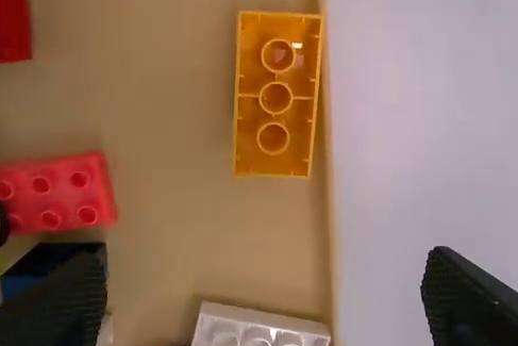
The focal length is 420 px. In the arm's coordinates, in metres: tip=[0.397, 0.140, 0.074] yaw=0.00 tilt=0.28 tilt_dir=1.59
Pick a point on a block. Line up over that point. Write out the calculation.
Block: at (236, 341)
Where the gripper would land: (265, 174)
Error right in the image ~ -0.015 m
Error up in the image ~ -0.088 m
Image right, in the arm's axes = (cos(yaw), sin(yaw)) = (cos(0.00), sin(0.00)) = (1.000, 0.000)
Image up, in the arm's axes = (-sin(yaw), cos(yaw)) = (0.000, 1.000)
Move = error right * image right + error up * image up = -0.015 * (1.000, 0.000) + (-0.088) * (0.000, 1.000) = (-0.015, -0.088) m
Target = tip + move = (0.397, 0.140) + (-0.015, -0.088) = (0.382, 0.052) m
Distance to move = sqrt((-0.015)**2 + (-0.088)**2) = 0.089 m
Already lined up (within 0.02 m)? 0.089 >= 0.02, so no
